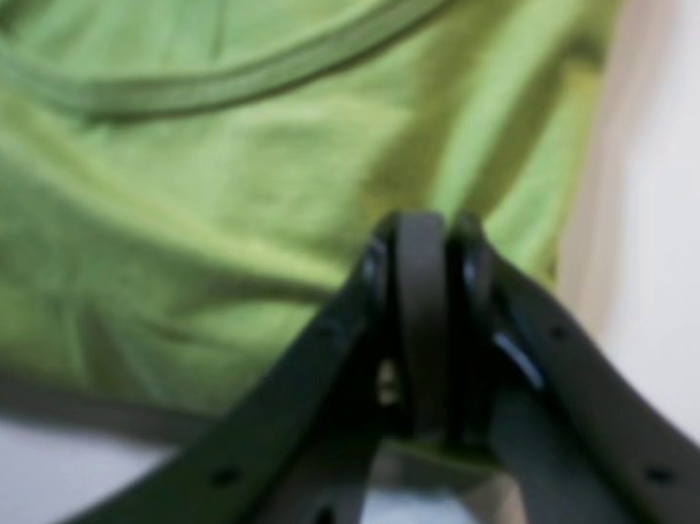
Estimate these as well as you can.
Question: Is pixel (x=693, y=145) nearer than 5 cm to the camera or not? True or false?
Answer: False.

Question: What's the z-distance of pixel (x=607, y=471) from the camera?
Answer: 5.2 cm.

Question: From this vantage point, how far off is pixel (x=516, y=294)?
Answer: 8.7 cm.

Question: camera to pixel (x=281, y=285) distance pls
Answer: 13.2 cm.

